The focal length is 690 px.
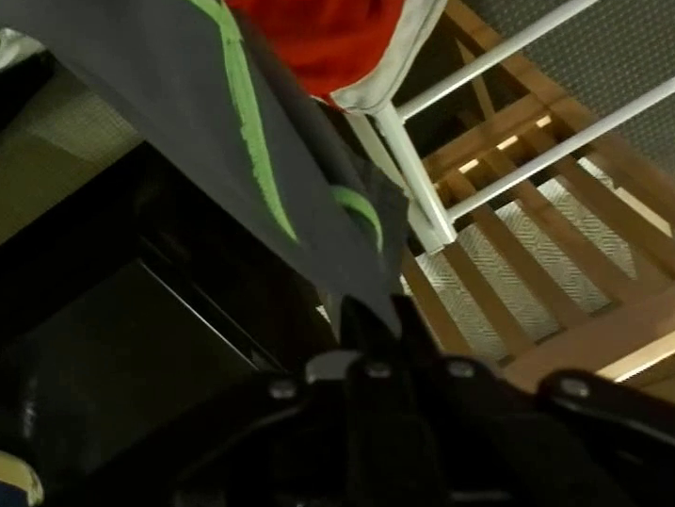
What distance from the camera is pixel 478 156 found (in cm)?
107.6

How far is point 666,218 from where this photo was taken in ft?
2.890

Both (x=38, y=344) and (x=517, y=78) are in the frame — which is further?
(x=517, y=78)

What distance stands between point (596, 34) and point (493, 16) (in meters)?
0.309

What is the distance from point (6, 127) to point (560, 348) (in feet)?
2.256

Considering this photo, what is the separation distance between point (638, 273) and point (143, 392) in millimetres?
615

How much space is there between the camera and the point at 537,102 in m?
1.093

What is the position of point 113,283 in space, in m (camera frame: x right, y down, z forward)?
(-0.245, 0.032, 0.733)

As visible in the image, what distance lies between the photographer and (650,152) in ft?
7.218

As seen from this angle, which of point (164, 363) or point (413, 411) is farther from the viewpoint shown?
point (164, 363)

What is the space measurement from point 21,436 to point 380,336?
0.835 m

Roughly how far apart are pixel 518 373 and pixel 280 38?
53.1 centimetres

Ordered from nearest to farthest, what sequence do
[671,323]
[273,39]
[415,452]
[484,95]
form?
[415,452], [273,39], [671,323], [484,95]

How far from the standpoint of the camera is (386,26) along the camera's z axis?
406 millimetres

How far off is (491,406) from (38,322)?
2.365 ft

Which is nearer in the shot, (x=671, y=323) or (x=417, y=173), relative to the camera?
(x=417, y=173)

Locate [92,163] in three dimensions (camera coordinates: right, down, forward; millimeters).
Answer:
(-299, -110, 817)

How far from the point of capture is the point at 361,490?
0.090 meters

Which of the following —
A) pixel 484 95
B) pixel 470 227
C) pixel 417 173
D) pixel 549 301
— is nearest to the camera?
pixel 417 173

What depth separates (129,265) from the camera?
725mm

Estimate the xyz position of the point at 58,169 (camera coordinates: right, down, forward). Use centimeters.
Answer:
(-33.8, -10.3, 80.7)

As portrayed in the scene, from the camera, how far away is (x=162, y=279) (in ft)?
2.484

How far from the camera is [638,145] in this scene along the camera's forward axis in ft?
7.103
